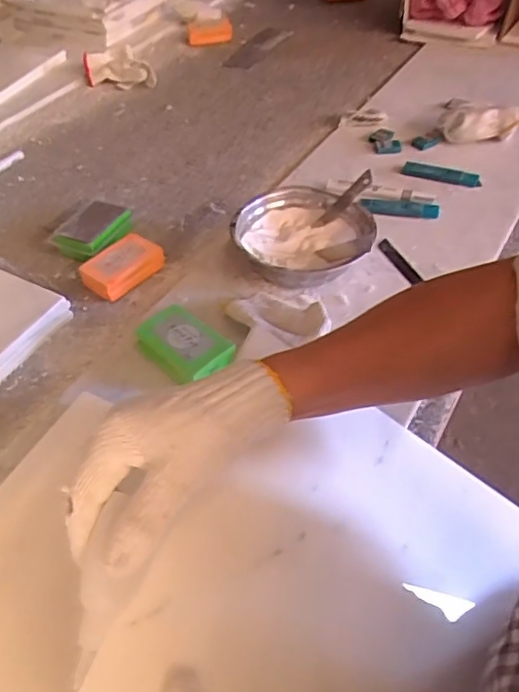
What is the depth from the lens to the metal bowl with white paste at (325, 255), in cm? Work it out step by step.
Opposite edges: (230, 236), (376, 236)
True span parallel to the image plane ≈ 17.7 cm
Span in the image = 376 - 230 = 146 px
Focal length ≈ 560 px
Distance from the camera = focal length × true span / span in the image = 560 × 17.7 / 146 = 67.9 cm
